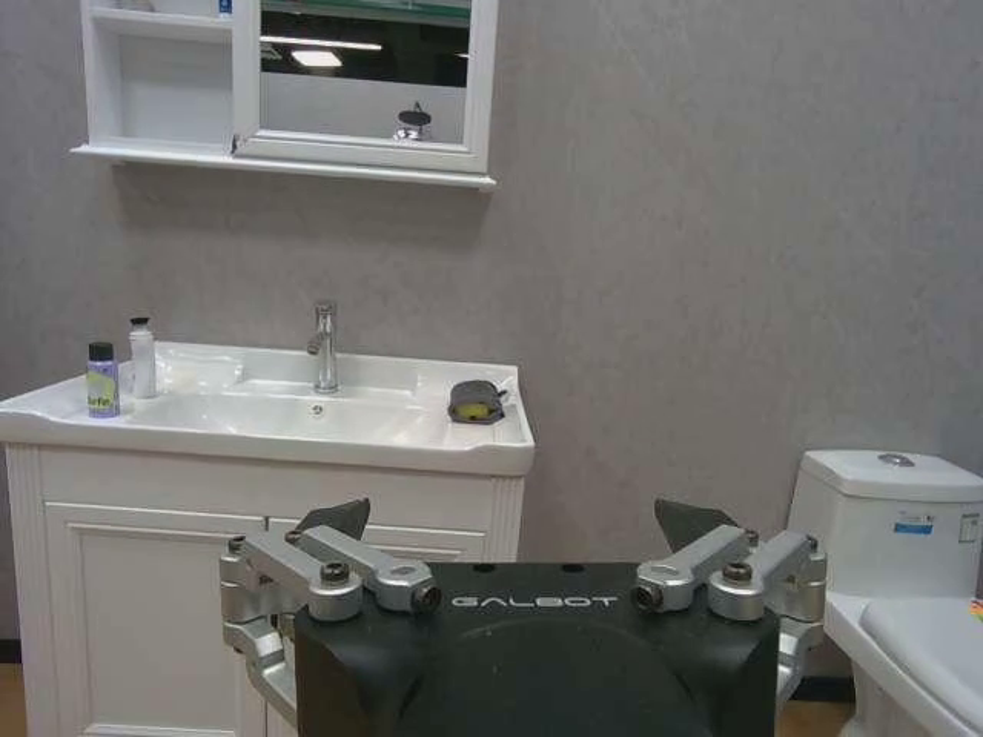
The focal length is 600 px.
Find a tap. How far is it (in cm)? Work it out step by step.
Pixel: (326, 310)
Opposite edges: (320, 301), (324, 393)
Apparent size = √((324 − 320)² + (393 − 301)²) = 92 px
True size ≈ 19.3 cm
Depth = focal length × true size / apparent size = 600 × 19.3 / 92 = 125.9 cm
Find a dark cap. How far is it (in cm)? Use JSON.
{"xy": [100, 352], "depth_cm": 95.3}
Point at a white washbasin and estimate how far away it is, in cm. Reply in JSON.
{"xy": [243, 403], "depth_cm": 120.4}
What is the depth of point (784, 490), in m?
1.400
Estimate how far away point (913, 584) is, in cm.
125.1
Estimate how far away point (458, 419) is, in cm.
110.7
